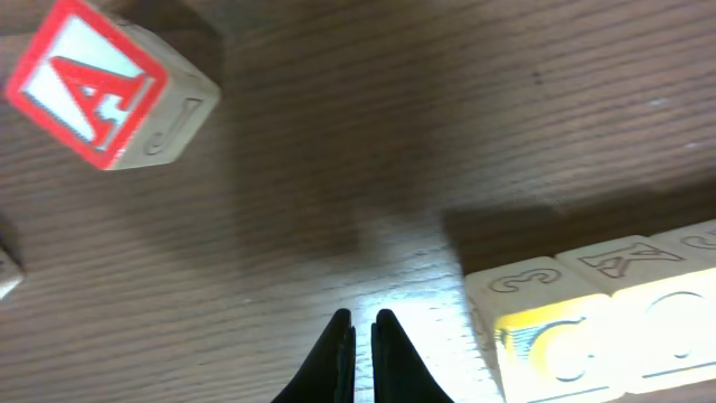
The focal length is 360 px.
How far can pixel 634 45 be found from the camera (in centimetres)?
10.8

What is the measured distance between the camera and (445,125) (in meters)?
0.113

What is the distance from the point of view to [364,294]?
0.122m

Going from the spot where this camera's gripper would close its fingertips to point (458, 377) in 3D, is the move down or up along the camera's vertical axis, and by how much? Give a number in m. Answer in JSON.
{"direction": "down", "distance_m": 0.028}

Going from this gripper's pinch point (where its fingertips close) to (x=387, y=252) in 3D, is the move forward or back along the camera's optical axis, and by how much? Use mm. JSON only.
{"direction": "forward", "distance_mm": 25}

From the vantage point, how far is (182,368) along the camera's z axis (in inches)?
5.03

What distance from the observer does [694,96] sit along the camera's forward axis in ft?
0.362

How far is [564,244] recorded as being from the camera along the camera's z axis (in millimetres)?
118

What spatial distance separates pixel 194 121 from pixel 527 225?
0.109 meters

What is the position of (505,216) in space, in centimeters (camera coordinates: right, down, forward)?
(4.7, 0.5, 11.7)

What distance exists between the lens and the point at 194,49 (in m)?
0.110

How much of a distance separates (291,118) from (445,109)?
0.048 metres

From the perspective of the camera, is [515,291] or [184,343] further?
[184,343]

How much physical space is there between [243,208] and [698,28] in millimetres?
149

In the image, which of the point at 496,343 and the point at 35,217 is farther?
the point at 35,217

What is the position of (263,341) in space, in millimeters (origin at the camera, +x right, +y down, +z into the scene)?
(-34, 49, 126)

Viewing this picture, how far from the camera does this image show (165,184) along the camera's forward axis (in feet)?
0.385

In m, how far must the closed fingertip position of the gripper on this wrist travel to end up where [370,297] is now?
0.028

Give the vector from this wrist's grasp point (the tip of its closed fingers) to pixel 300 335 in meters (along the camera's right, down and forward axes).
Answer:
(-0.020, 0.012, 0.030)

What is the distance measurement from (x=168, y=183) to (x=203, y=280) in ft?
0.112

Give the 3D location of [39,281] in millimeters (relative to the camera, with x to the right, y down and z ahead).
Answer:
(-110, 27, 123)

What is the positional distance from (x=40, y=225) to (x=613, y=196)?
18.8 cm

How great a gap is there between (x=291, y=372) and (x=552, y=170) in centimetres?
11.1

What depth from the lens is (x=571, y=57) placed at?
0.357ft
